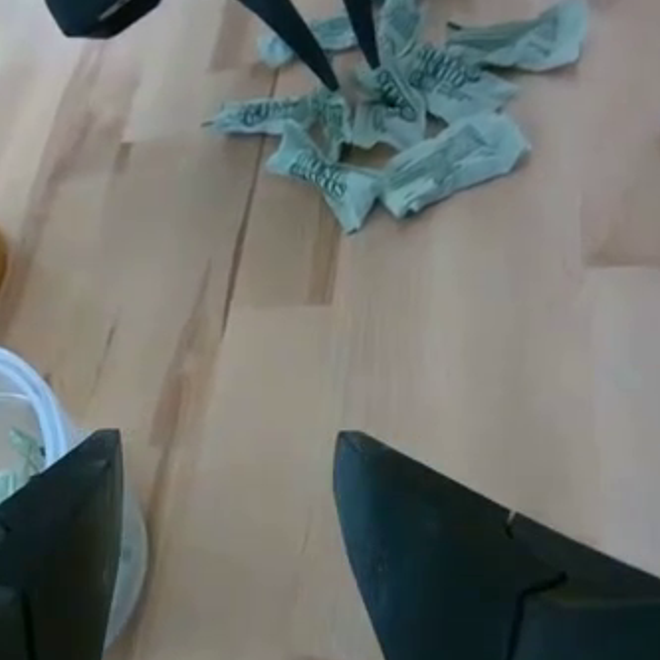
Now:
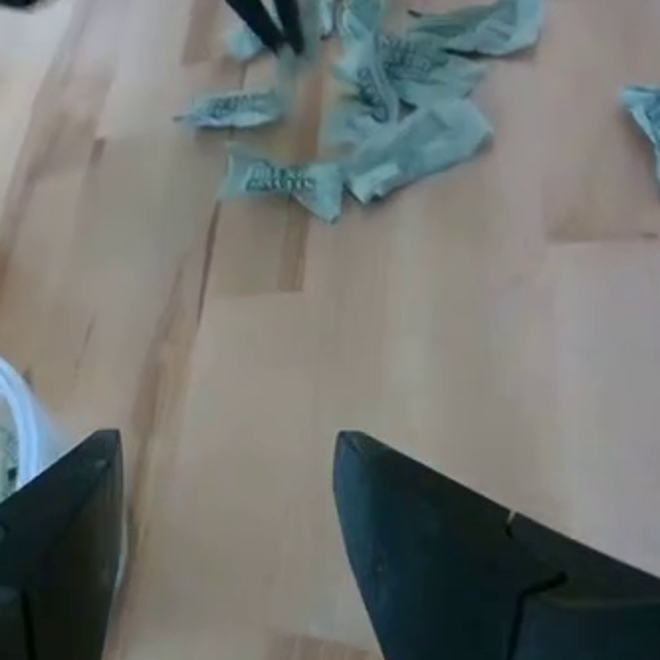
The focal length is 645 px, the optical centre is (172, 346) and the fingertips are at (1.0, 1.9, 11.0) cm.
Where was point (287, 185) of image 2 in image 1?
[318, 191]
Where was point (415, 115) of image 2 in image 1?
[450, 130]
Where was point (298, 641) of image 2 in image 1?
out of view
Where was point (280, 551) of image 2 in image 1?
[303, 569]
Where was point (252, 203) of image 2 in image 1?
[282, 213]
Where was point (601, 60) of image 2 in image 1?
[646, 77]
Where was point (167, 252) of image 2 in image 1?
[193, 260]
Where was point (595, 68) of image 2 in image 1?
[640, 85]
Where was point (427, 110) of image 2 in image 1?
[463, 124]
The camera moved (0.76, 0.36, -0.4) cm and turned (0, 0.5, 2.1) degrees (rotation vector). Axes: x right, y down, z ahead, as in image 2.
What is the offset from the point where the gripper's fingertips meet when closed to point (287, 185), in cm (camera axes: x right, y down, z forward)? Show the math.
Match in image 1: (318, 191)
Lens distortion: small
Corrected for the turn = (318, 191) rotated by (0, -0.5, -2.1) degrees = (306, 186)
Parallax in x = 306 - 287 = 19 px
Pixels from centre = 306 - 172 = 134 px
Depth = (focal length * move right - pixels from centre * move ahead) / parallax = (645 * 0.76 - 134 * (-0.4)) / 19 = (490.2 - (-53.6)) / 19 = 543.8 / 19 = 28.6 cm
Right of the camera = (x - centre x) * depth / focal length = (287 - 172) * 28.6 / 645 = 5.1 cm
Down from the camera = (y - centre y) * depth / focal length = (185 - 346) * 28.6 / 645 = -7.1 cm
From the fingertips = (right, down, depth) - fingertips = (5.1, -7.1, 28.6) - (1.0, 1.9, 11.0) = (4.1, -9.0, 17.6) cm
Between the fingers? no
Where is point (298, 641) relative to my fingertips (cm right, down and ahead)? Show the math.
Match in image 1: out of view, so can't triangulate
Estimated depth ~ 20.1 cm
Right of the camera = (x - centre x) * depth / focal length = (298 - 172) * 20.1 / 645 = 3.9 cm
Down from the camera = (y - centre y) * depth / focal length = (641 - 346) * 20.1 / 645 = 9.2 cm
From the fingertips = (right, down, depth) - fingertips = (3.9, 9.2, 20.1) - (1.0, 1.9, 11.0) = (2.9, 7.3, 9.1) cm
Between the fingers? no
